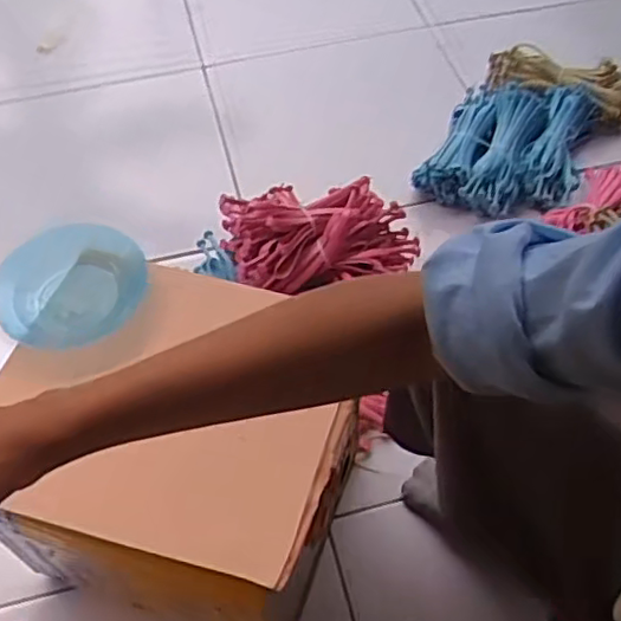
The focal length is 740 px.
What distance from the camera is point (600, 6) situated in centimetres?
125.4

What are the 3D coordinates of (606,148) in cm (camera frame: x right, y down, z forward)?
(42.6, -23.3, 106.3)

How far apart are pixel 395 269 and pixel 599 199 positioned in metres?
0.283

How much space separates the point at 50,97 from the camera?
1.649 metres

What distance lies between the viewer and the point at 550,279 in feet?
1.047

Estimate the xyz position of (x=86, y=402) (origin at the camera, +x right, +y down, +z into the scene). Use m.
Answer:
(-0.108, 0.044, 0.359)

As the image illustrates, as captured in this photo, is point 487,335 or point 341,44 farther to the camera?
point 341,44

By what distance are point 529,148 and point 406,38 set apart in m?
0.351

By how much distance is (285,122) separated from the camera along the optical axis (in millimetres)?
1347

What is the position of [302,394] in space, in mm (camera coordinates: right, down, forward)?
(-4, 45, 399)

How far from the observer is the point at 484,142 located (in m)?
1.009

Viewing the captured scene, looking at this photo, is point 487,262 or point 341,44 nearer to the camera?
point 487,262

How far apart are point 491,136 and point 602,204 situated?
7.34 inches

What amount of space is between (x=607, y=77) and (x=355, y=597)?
784 millimetres

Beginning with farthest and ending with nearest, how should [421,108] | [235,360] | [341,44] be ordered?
[421,108] → [341,44] → [235,360]

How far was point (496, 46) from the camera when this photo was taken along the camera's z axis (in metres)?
1.275

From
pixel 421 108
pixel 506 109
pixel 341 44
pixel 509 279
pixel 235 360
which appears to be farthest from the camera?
pixel 421 108

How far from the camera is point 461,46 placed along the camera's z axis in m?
1.258

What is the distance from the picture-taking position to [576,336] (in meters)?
0.308

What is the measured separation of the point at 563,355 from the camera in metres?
0.319

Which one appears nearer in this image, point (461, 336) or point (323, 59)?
point (461, 336)

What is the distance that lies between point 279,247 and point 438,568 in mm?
387

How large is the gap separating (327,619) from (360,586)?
0.046m
